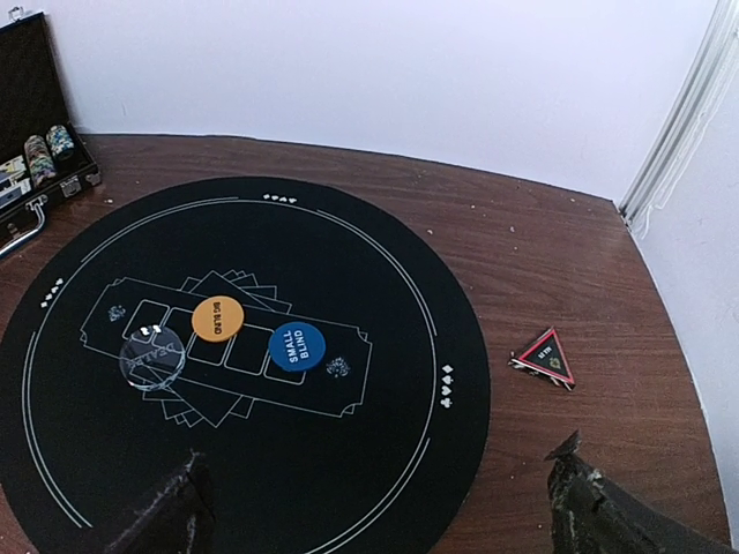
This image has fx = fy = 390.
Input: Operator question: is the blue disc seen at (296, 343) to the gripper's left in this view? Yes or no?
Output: Yes
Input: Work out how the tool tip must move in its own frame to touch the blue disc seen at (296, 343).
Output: Left by 2.7 inches, down by 3.8 inches, forward by 8.3 inches
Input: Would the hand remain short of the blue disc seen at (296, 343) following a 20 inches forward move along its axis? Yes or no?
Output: No
